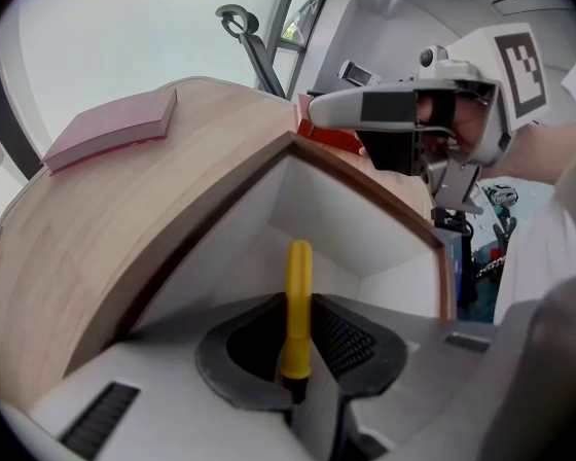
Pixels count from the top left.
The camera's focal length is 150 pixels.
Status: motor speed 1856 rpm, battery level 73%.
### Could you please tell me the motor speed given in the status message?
The motor speed is 1856 rpm.

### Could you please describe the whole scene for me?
A gripper with black fingers is holding a yellow tool with a dark end above an open, white-lined box or drawer with a brown rim. A pinkish flat block sits on the wooden surface to the left. At the upper right, a person's hand is holding another gripper device that has a black-and-white marker on it.

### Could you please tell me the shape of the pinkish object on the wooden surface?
A flat rectangular block

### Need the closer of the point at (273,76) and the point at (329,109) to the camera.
the point at (329,109)

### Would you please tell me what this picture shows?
It shows a wrist-style camera view of a gripper holding a yellow tool over a white-lined compartment, with a wooden surface and a second hand-held gripper nearby.

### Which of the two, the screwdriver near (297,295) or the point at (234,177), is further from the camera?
the screwdriver near (297,295)

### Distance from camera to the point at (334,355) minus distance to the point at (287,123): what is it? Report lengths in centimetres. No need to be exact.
about -20 centimeters

